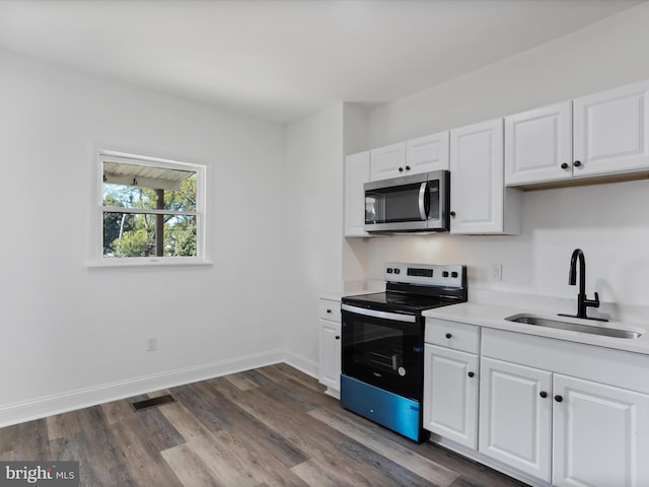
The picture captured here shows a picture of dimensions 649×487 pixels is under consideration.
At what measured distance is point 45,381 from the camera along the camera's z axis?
274 cm

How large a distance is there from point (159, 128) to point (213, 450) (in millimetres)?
2611

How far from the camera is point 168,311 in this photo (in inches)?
132

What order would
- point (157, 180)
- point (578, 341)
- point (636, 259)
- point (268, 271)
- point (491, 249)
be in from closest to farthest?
point (578, 341) < point (636, 259) < point (491, 249) < point (157, 180) < point (268, 271)

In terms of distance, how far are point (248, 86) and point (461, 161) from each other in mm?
1843

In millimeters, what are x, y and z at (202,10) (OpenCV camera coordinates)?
(-688, -1311, 2109)

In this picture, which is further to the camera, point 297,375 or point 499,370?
point 297,375

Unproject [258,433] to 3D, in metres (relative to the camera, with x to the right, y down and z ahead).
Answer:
(-0.45, 1.29, 2.54)

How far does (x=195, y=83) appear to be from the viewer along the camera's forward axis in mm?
3092

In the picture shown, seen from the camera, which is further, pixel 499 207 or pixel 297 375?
pixel 297 375

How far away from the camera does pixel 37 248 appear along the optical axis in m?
2.72

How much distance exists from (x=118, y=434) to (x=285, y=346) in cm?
188

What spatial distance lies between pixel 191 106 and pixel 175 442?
278 centimetres

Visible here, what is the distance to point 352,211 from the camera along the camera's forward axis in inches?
131

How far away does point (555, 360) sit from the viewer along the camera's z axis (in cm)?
183

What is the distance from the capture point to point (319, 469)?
214cm

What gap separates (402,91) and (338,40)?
0.97 meters

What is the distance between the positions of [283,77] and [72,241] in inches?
81.4

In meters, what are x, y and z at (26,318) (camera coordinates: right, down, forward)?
(-2.13, 0.53, 2.68)

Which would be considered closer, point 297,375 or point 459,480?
point 459,480

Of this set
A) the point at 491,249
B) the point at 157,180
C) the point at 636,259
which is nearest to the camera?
the point at 636,259

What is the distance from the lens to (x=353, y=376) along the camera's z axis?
2824mm

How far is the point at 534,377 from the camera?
6.22 feet
